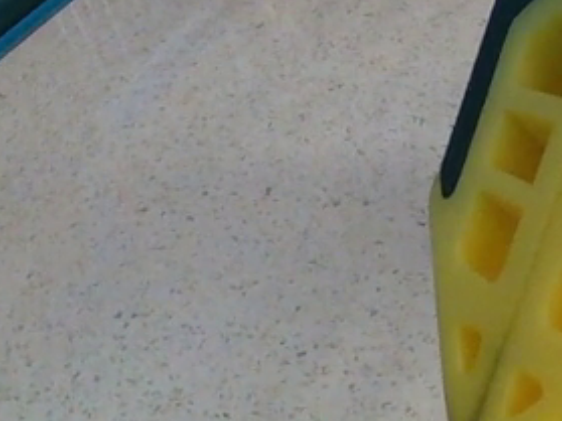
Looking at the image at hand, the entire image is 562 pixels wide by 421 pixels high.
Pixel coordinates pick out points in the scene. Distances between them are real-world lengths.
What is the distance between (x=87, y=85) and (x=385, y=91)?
0.220 metres

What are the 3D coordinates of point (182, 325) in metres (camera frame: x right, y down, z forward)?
(-0.048, 0.058, 0.410)

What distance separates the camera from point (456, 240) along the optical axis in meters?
0.103

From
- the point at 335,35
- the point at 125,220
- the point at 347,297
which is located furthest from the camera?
the point at 335,35

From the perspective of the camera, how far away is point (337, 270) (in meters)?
0.409

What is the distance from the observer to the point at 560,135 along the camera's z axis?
0.289ft

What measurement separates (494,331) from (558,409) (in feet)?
0.048

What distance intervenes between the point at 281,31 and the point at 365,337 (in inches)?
11.33

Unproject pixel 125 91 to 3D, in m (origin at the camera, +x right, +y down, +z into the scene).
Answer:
(-0.104, -0.082, 0.576)

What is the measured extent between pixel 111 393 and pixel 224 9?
1.118 feet

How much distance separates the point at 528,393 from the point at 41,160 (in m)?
0.492

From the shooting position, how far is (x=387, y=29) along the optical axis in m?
0.556

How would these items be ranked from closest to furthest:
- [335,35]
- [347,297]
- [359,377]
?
[359,377], [347,297], [335,35]

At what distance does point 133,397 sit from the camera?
15.18 inches

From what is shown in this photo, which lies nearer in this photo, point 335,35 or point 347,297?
point 347,297

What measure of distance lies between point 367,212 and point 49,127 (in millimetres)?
248

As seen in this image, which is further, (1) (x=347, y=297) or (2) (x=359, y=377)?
(1) (x=347, y=297)

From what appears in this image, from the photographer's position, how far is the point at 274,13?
0.606 metres

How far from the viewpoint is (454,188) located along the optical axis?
10.6 cm

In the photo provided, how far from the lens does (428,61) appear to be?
518mm

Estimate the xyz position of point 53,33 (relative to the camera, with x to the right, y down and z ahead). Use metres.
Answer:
(-0.173, -0.137, 0.660)

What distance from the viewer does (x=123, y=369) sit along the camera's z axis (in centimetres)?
39.9
